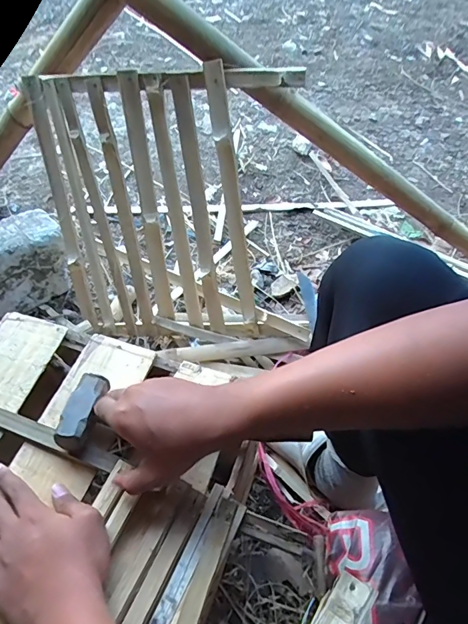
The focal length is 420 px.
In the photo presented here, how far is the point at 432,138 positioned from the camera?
1381 mm

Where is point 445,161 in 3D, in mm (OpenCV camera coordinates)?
(657, -467, 1304)

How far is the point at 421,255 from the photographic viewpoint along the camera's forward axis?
42.0 centimetres

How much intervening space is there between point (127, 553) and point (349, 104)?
1541 mm

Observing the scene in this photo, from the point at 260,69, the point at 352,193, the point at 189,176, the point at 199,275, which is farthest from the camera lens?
the point at 352,193

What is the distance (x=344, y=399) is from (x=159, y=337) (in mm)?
639

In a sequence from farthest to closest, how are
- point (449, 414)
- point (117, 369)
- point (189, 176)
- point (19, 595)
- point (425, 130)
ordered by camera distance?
1. point (425, 130)
2. point (189, 176)
3. point (117, 369)
4. point (19, 595)
5. point (449, 414)

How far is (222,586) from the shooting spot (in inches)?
26.77

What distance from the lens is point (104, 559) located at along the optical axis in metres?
0.384

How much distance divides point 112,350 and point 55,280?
0.479m

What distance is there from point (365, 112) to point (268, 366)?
103.0 centimetres

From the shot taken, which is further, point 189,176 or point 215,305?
point 215,305

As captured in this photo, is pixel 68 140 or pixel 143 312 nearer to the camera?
pixel 68 140

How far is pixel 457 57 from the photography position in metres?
1.687

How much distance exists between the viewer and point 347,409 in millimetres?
335

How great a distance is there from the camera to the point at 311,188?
1.234 meters

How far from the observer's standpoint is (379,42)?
5.786 ft

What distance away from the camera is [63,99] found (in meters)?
0.709

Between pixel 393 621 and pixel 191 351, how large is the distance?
21.34 inches

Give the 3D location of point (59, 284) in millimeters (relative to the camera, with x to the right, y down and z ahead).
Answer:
(-396, -63, 953)

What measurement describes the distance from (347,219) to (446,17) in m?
1.480

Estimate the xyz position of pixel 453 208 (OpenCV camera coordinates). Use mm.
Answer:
(636, -301, 1220)

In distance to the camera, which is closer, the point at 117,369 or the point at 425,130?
the point at 117,369
